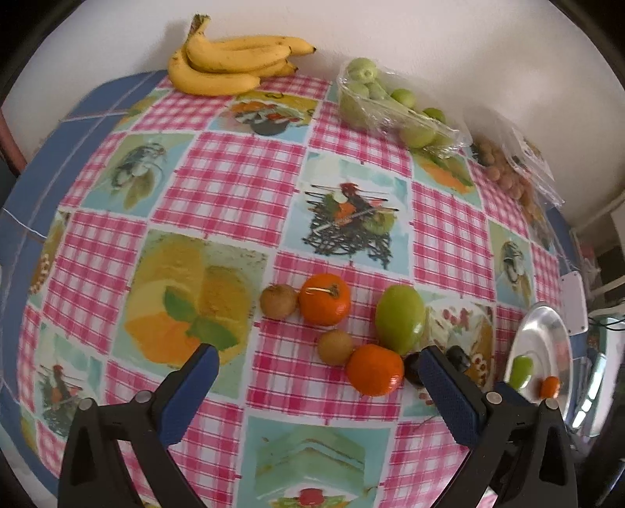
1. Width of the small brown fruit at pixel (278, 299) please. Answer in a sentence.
A grasp on the small brown fruit at pixel (278, 299) requires a jaw opening of about 1.0 in.
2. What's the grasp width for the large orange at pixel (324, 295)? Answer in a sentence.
A gripper closing on the large orange at pixel (324, 295) needs an opening of about 1.3 in.
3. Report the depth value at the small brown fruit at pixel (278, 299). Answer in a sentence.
The small brown fruit at pixel (278, 299) lies at roughly 6.2 in from the camera.
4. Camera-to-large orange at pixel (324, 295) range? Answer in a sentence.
The large orange at pixel (324, 295) is at a depth of 6.1 in.
